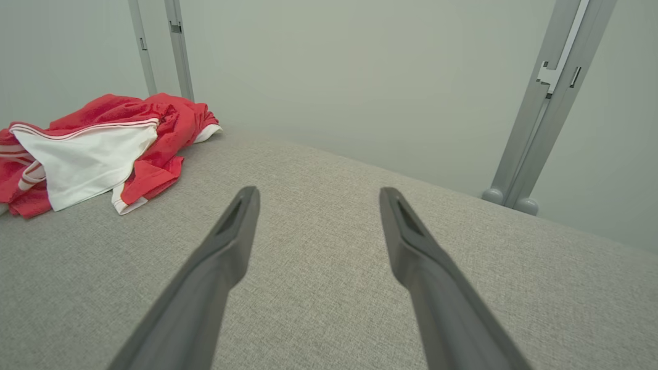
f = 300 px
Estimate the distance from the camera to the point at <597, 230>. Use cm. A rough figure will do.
Somewhere near 58 centimetres.
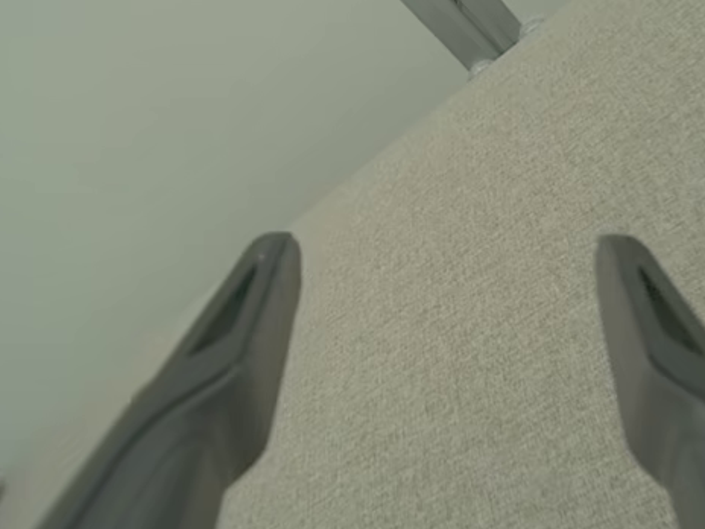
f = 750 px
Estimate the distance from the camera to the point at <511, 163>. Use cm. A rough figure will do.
Somewhere near 33 centimetres.
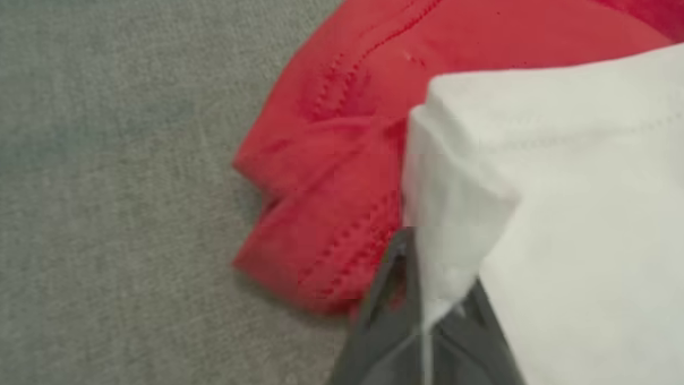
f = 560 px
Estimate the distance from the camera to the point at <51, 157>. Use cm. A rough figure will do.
Somewhere near 13 centimetres.
